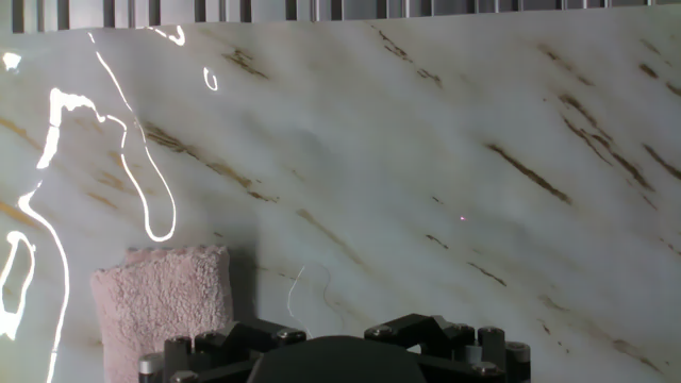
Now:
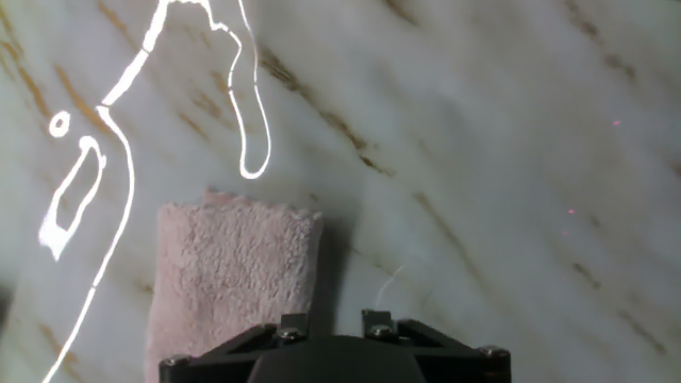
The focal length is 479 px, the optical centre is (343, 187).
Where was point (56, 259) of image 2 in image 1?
[13, 339]
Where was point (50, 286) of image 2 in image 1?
[16, 362]
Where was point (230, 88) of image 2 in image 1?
[124, 163]
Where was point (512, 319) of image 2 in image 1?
[394, 289]
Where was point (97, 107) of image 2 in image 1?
[17, 204]
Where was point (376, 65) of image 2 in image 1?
[242, 117]
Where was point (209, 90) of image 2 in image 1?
[109, 168]
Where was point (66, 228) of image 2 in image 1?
[15, 311]
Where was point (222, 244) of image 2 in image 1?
[148, 292]
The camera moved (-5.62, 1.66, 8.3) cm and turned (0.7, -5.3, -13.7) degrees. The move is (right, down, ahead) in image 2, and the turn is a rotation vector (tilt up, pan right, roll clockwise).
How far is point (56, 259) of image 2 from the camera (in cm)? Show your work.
Same point in image 1: (13, 339)
Lens distortion: small
Without the rotation = (13, 339) rotated by (-0.7, 5.3, 13.7) degrees = (48, 263)
Shift in x = 48 - 56 = -8 px, too small to triangulate
Depth: about 35.8 cm
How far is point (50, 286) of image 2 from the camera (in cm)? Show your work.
Same point in image 1: (16, 362)
Lens distortion: small
Without the rotation = (16, 362) rotated by (-0.7, 5.3, 13.7) degrees = (46, 285)
Shift in x = 46 - 50 = -4 px, too small to triangulate
Depth: about 35.7 cm
